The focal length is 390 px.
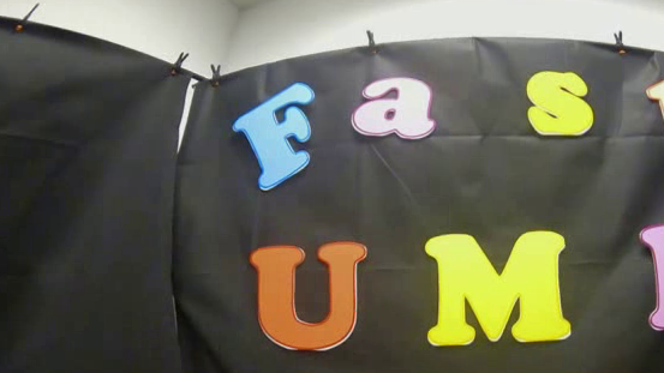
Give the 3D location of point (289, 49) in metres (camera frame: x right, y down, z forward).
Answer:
(-0.191, -0.620, 1.434)

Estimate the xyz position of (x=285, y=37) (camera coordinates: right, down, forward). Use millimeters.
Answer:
(-226, -714, 1496)

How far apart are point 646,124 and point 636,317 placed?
60.6 centimetres

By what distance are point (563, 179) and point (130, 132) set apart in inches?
47.57

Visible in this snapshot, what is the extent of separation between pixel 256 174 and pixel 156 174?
0.316 metres

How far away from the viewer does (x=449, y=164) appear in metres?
0.927

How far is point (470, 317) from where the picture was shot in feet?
2.534

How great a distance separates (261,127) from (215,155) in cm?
16.9

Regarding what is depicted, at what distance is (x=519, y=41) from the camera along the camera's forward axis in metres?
1.000

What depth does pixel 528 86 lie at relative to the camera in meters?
0.943

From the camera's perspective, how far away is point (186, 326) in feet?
3.228

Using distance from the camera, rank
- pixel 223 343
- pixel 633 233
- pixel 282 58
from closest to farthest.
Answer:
pixel 633 233 < pixel 223 343 < pixel 282 58

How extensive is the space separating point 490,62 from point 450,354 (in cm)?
90.4

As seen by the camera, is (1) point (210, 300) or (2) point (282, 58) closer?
(1) point (210, 300)

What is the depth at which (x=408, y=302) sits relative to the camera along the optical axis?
32.63 inches

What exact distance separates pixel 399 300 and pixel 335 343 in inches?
7.72

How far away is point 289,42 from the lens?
1.466m

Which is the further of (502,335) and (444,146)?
(444,146)

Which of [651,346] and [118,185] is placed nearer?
[651,346]

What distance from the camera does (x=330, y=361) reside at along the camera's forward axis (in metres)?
0.827

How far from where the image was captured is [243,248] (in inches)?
40.12

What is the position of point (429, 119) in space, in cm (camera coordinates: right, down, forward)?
(24.5, -21.1, 99.4)

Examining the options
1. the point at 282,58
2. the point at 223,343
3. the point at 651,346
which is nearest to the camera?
the point at 651,346
